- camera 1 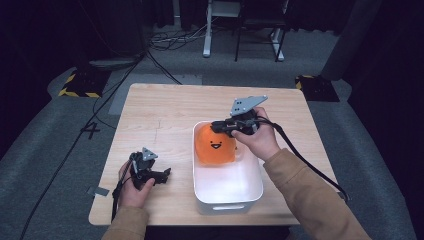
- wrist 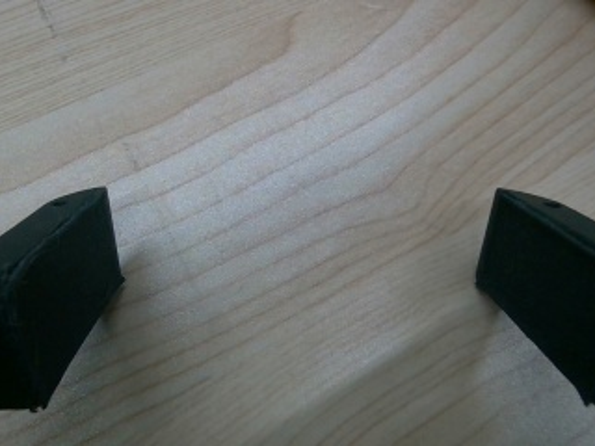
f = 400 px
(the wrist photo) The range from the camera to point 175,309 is 4 inches.
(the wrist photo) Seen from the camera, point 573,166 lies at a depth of 5 inches.
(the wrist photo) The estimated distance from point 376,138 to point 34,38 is 4 inches.
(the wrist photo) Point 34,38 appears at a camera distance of 5 inches.
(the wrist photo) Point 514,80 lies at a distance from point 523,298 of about 3 inches.
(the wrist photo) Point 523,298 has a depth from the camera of 3 inches.
